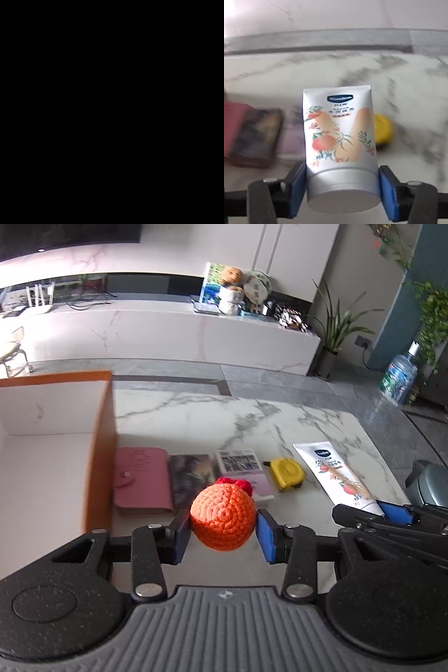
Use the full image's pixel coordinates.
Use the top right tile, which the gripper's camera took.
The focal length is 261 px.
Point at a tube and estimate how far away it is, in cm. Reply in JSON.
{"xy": [340, 139], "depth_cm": 13.2}
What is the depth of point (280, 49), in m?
1.412
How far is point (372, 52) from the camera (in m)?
1.297
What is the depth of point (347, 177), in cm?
11.8
